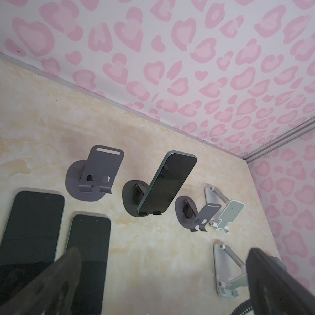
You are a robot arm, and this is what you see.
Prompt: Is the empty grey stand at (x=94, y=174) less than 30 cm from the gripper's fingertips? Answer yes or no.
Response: yes

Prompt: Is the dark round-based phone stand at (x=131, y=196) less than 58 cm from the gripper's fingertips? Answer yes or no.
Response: yes

